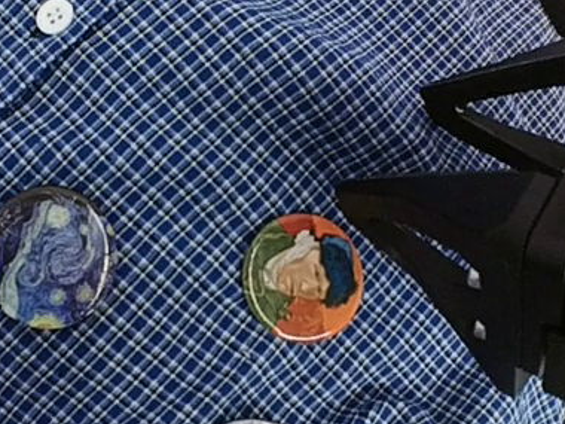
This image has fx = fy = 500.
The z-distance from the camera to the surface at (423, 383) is 17.7 cm.
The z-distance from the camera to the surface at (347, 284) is 16.9 cm.
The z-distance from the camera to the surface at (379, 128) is 17.6 cm.
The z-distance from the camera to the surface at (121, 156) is 15.2 cm.
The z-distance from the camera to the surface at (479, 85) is 15.2 cm.
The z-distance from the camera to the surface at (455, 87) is 15.9 cm.
